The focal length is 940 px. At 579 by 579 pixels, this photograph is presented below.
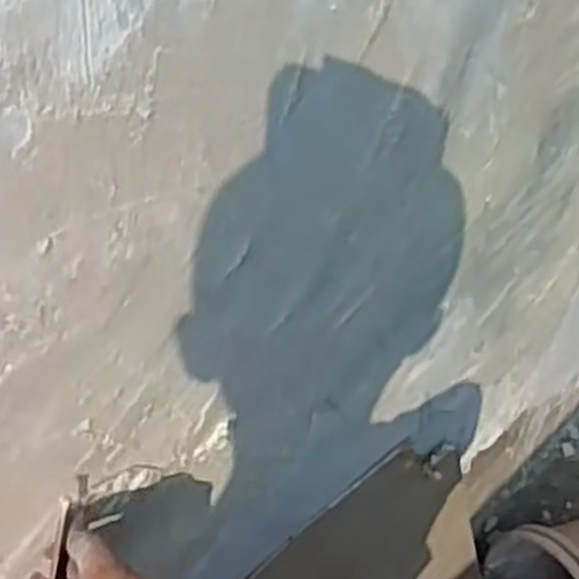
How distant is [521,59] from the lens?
59.9 centimetres

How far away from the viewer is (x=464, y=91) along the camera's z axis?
57.2cm

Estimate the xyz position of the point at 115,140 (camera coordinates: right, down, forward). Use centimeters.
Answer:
(-6.8, -5.9, 38.5)

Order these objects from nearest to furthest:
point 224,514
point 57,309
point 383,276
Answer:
point 57,309 → point 383,276 → point 224,514

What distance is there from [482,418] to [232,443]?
54.2 centimetres

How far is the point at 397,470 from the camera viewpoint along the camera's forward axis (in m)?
0.94

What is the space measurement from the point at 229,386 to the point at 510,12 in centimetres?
28.0

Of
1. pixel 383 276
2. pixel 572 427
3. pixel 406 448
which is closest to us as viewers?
pixel 383 276

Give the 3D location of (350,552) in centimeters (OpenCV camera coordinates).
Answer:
(6.5, 27.8, 98.2)

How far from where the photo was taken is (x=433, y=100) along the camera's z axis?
549 millimetres

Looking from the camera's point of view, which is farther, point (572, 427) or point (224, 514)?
point (572, 427)

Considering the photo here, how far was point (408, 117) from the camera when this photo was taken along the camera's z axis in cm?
54.0

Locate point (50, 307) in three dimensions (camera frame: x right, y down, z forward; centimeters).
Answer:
(-10.3, 0.8, 41.7)

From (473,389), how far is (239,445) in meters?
0.40

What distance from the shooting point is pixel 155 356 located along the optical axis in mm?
502

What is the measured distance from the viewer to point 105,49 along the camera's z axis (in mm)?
353

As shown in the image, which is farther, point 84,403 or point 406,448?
point 406,448

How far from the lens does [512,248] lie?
80.6cm

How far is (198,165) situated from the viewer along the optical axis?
0.43m

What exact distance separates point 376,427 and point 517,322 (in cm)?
21.9

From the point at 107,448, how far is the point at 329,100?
223 mm

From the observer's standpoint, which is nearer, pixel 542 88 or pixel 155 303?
pixel 155 303

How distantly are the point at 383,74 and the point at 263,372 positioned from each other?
212 millimetres
